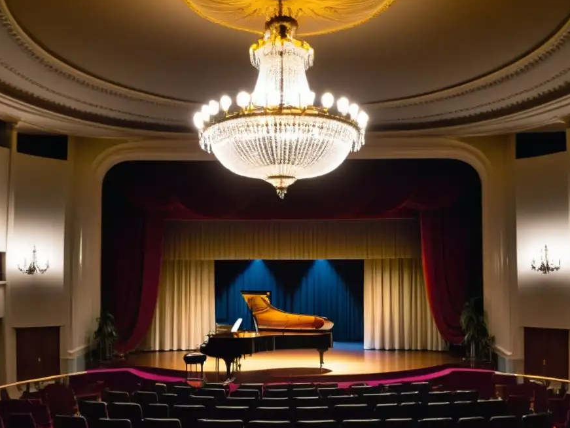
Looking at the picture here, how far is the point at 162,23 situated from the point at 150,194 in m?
6.67

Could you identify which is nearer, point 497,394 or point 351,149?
point 351,149

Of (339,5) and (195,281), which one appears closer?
(339,5)

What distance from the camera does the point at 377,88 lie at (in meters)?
10.2

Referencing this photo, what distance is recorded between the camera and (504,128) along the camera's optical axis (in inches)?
473

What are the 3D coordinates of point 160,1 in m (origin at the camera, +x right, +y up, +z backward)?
(-1.39, 2.37, -6.72)

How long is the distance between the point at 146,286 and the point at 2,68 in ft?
23.9

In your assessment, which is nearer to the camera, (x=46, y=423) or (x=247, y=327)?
(x=46, y=423)

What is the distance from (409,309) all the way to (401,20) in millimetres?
10684

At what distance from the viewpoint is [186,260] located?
16893 mm

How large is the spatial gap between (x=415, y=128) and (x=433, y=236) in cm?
342

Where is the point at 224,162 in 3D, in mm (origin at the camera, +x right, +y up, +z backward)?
(-659, 560, -6572)

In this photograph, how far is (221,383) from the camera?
11.8m

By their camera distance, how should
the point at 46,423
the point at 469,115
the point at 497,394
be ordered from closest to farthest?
the point at 46,423 < the point at 497,394 < the point at 469,115

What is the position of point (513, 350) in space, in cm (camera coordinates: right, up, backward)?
(462, -277, -1193)

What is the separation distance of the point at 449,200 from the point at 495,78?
4553mm

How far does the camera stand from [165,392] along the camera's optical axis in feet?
28.0

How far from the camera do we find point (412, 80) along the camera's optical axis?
384 inches

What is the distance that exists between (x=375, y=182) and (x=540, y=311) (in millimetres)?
4509

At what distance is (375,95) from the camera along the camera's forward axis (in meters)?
10.6

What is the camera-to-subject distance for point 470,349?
524 inches

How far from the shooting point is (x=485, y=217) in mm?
12940

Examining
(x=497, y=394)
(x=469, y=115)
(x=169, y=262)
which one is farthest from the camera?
(x=169, y=262)
